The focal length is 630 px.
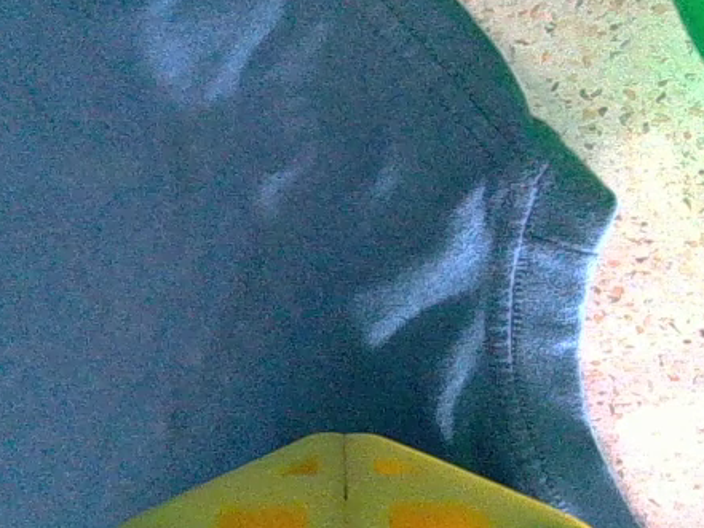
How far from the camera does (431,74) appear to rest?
15.8cm

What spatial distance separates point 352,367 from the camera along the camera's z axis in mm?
186

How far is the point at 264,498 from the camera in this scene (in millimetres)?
73

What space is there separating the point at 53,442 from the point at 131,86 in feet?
0.41

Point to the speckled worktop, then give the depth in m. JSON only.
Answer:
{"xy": [687, 326], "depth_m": 0.172}

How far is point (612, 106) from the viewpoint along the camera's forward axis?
0.16m

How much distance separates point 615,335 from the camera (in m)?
0.18

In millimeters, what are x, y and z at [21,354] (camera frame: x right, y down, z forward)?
(-108, 30, 202)

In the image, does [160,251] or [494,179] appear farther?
[160,251]

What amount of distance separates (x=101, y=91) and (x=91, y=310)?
68mm

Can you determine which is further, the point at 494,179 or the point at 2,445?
the point at 2,445

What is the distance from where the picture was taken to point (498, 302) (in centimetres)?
17.5

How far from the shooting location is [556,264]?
16.5cm

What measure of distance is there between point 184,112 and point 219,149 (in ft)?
0.05

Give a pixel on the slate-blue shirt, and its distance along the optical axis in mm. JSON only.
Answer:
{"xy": [66, 165], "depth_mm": 181}

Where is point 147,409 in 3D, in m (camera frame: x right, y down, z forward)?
(-0.066, 0.047, 0.202)

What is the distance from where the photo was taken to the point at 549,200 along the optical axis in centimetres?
15.9

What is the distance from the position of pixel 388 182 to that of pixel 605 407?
0.09m

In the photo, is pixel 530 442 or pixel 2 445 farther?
pixel 2 445
